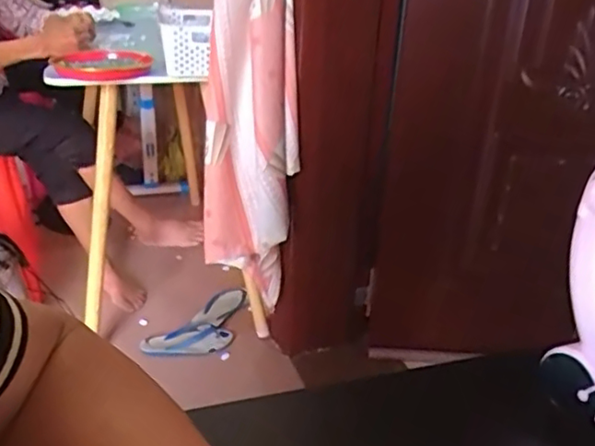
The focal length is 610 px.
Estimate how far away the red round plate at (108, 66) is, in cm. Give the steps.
Edges: (51, 63), (152, 63)
Real span ≈ 23.1 cm
Span in the image = 152 - 51 = 101 px
Distance from the camera = focal length × real span / span in the image = 610 × 23.1 / 101 = 139.5 cm
